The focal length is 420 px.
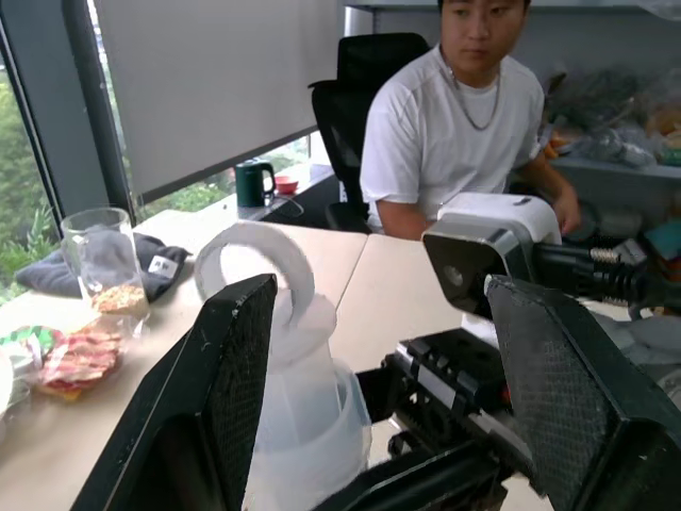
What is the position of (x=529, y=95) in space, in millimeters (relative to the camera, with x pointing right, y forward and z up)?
(417, 923, 360)

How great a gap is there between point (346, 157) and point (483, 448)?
3.414 feet

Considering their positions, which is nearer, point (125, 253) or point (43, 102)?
point (125, 253)

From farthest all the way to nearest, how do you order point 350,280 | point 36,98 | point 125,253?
point 36,98
point 350,280
point 125,253

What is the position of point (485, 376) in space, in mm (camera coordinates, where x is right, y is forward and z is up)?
(49, 143, -41)

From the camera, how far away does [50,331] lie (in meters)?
0.397

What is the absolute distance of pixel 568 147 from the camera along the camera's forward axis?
1263 millimetres

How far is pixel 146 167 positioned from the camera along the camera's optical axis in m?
0.915

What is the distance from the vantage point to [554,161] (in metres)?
1.277

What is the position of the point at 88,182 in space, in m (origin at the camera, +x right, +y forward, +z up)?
(-0.512, 0.844, 0.153)

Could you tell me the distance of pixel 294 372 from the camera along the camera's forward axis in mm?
124

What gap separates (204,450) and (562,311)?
0.210ft

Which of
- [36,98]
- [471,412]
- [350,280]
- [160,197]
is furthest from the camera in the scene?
[160,197]

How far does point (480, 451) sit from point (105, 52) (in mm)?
927

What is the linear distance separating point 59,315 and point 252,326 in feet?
1.579

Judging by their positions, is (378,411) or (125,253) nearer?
(378,411)

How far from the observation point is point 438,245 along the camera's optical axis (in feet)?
0.524

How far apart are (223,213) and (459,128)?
68.4 cm

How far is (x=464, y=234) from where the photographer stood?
147 mm

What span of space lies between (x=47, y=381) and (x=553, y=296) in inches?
16.08

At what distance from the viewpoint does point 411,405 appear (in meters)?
0.175

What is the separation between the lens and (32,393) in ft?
1.188

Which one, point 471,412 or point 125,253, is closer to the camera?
point 471,412
